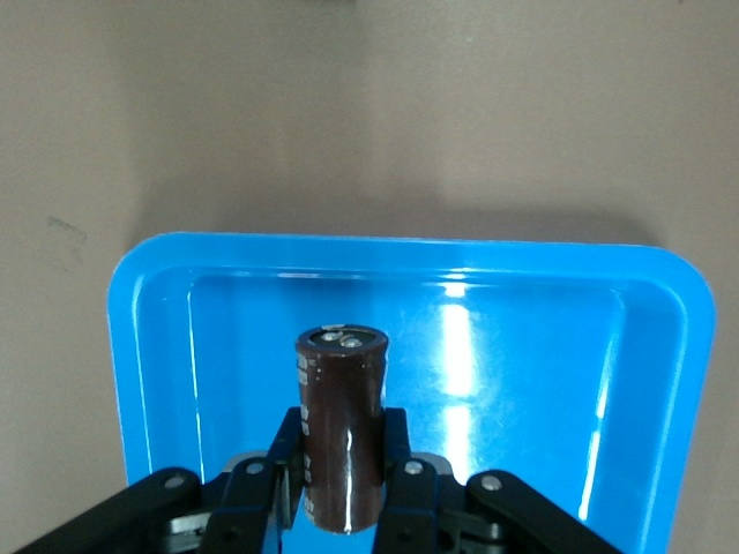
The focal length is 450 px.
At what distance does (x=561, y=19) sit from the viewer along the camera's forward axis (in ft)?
0.627

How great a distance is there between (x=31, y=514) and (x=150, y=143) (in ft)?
0.736

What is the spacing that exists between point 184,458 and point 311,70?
20.3 cm

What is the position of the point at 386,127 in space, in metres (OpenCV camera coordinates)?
(0.006, -0.070, 0.203)

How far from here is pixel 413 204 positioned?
211 mm

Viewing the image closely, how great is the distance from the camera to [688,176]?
8.07 inches

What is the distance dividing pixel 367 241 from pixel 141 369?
4.67 inches

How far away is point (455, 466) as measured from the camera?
0.790 feet

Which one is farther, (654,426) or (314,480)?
(654,426)

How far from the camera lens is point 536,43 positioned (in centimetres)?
19.4

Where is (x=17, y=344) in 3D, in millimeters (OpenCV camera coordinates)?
(-186, 33, 232)

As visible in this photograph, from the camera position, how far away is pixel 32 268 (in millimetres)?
222

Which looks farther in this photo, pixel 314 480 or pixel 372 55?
pixel 372 55

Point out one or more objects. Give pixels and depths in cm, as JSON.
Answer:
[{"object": "tray floor", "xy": [520, 394], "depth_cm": 23.0}, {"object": "dark brown electrolytic capacitor", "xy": [342, 428], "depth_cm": 13.3}]

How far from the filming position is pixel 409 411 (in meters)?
0.234

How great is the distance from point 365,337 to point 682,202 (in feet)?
0.557

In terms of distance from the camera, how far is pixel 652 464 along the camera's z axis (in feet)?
0.684

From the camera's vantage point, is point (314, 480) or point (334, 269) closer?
point (314, 480)
